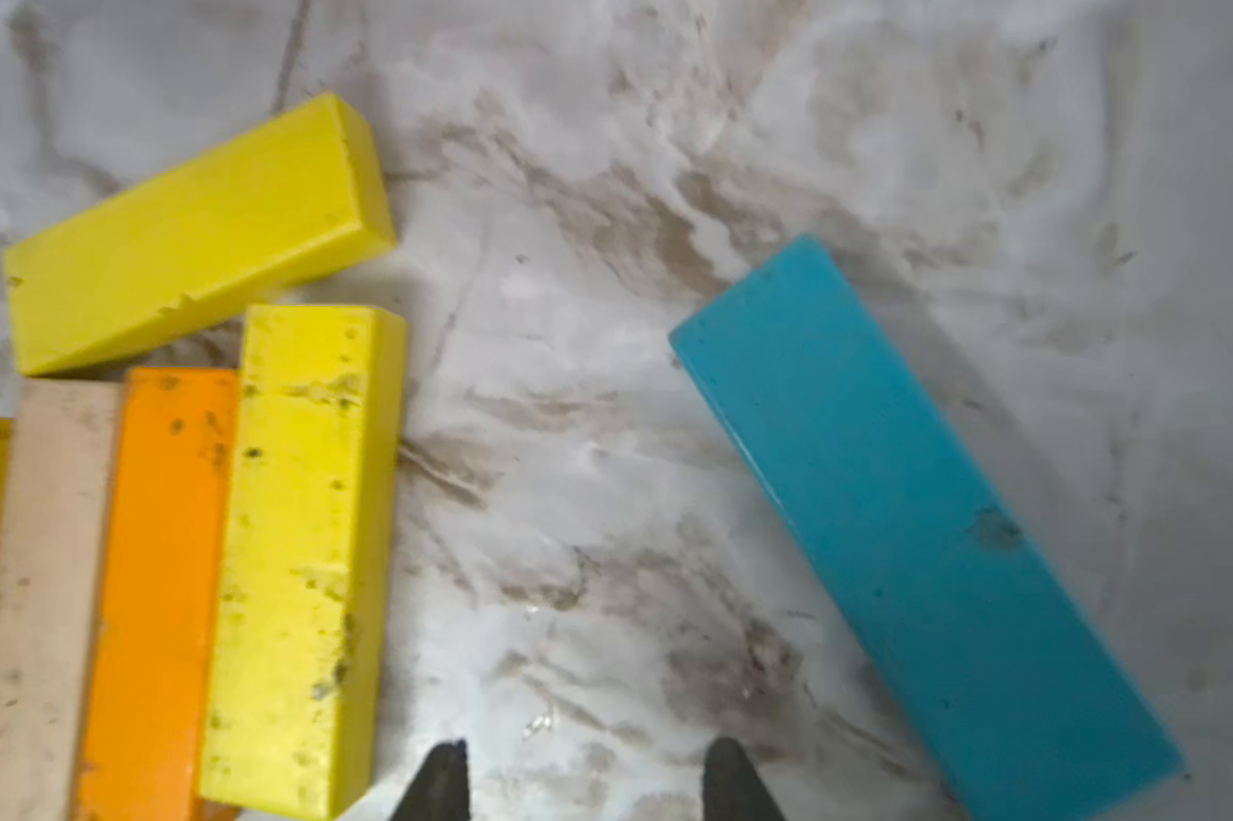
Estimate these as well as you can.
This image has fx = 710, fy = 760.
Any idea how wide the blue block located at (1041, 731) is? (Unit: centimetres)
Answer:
2.8 cm
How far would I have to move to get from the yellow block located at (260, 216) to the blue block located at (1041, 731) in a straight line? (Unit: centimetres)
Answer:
16.1 cm
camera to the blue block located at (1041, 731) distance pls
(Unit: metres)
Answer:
0.102 m
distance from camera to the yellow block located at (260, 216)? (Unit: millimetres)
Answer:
147 mm
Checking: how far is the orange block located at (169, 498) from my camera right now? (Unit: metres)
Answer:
0.146 m
